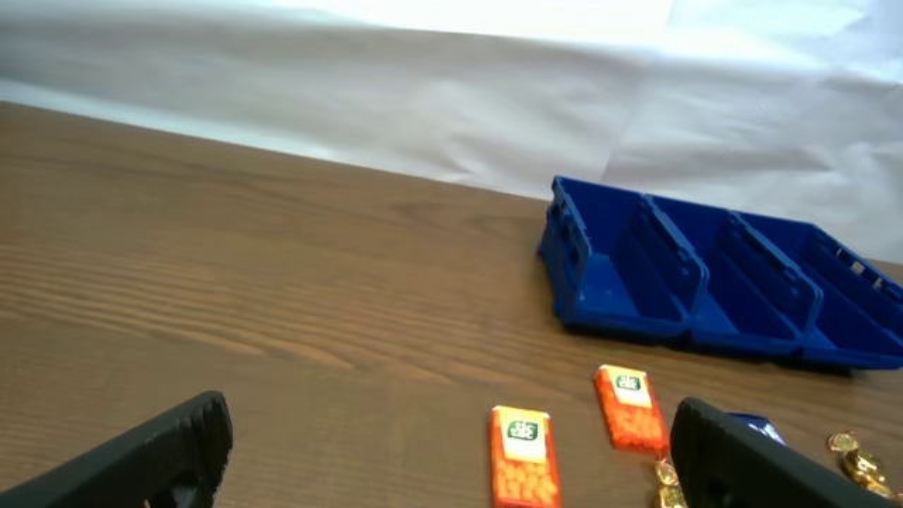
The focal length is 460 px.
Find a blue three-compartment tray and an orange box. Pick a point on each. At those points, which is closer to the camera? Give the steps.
Blue three-compartment tray: pixel (735, 282), depth ≈ 44.5 cm
Orange box: pixel (525, 470), depth ≈ 26.8 cm
Depths: 26.8 < 44.5
Closer: orange box
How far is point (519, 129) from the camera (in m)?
0.555
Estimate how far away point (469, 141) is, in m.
0.568
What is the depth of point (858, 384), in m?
0.410
